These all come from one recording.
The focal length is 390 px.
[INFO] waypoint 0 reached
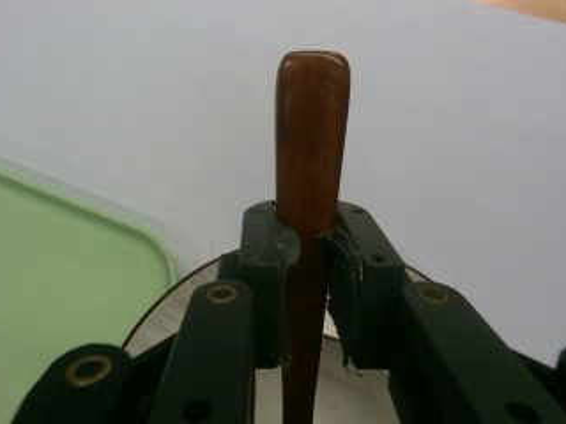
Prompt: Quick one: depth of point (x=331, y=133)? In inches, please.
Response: That's 3.2 inches.

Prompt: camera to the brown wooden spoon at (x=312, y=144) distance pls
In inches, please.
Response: The depth is 3.3 inches.

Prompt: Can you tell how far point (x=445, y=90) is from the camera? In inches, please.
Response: Looks like 9.9 inches.

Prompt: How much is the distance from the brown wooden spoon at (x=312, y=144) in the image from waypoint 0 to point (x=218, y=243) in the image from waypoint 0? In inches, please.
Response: It comes to 5.5 inches.

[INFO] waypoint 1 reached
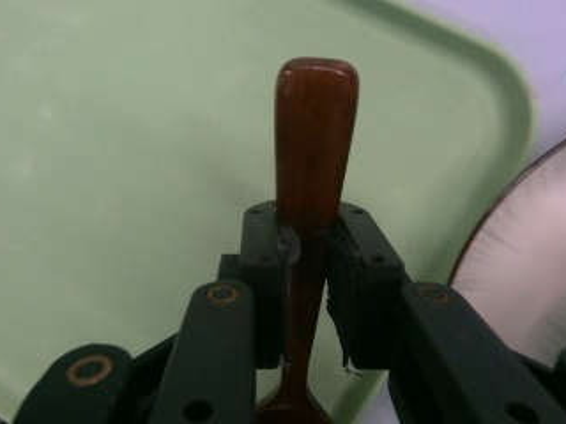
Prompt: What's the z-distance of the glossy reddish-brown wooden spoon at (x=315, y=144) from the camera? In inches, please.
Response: 3.2 inches, roughly.

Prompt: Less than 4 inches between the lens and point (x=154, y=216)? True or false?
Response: False

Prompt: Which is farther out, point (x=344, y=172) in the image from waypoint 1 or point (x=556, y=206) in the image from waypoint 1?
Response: Point (x=556, y=206) in the image from waypoint 1 is further.

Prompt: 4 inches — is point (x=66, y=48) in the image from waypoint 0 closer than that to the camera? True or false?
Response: False

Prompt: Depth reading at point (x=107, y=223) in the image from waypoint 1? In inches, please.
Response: Point (x=107, y=223) in the image from waypoint 1 sits about 7.5 inches away.

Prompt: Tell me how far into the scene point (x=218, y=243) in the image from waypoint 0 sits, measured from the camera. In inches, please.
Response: Roughly 8.3 inches.

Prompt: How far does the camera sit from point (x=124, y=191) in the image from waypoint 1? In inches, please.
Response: About 7.4 inches.

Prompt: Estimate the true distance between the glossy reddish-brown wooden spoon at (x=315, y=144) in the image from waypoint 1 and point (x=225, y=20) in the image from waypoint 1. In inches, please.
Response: Looks like 4.6 inches.

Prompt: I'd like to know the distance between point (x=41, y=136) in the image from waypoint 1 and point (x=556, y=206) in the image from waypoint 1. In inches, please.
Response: About 9.2 inches apart.

